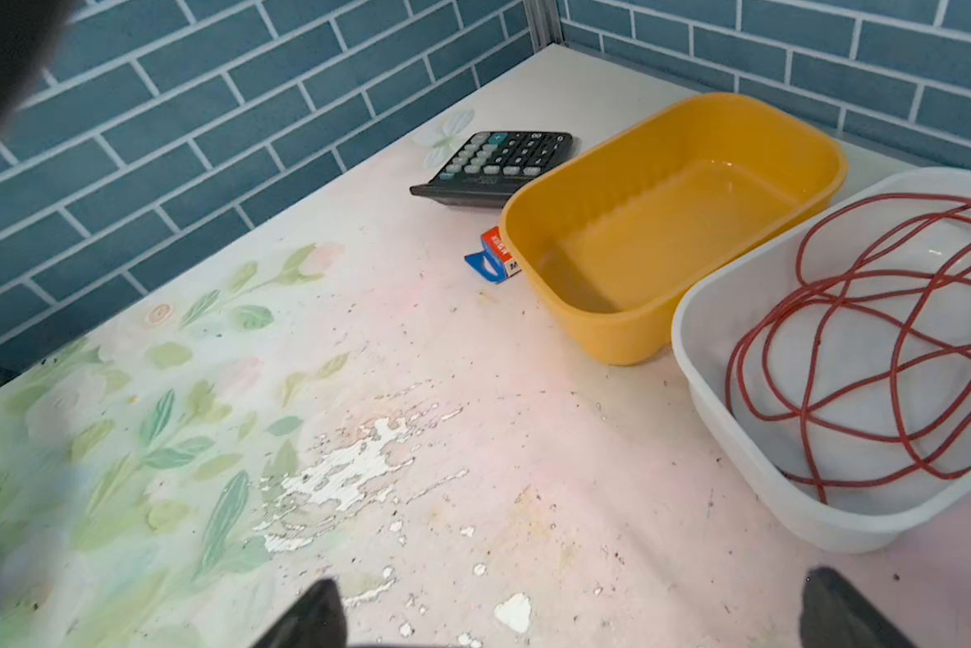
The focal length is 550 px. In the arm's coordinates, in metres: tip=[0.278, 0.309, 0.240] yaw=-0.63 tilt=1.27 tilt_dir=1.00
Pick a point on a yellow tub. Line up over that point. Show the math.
Yellow tub: at (668, 221)
Going straight down, the gripper lands: below the picture
Offset right in the picture ≈ 0.058 m
Offset up in the picture ≈ 0.348 m
Picture right, in the arm's axes = (cos(yaw), sin(yaw)) = (cos(-0.63), sin(-0.63)) = (0.808, -0.589)
Picture up, in the arm's axes = (-sin(yaw), cos(yaw)) = (0.589, 0.808)
Move = offset right × picture right + offset up × picture up = 0.058 × (0.808, -0.589) + 0.348 × (0.589, 0.808) = (0.252, 0.247) m
Goal = tip + move = (0.278, 0.309) + (0.252, 0.247) = (0.530, 0.556) m
Distance to move = √(0.252² + 0.247²) = 0.353 m
Already lined up (within 0.02 m)? 0.353 ≥ 0.02, so no
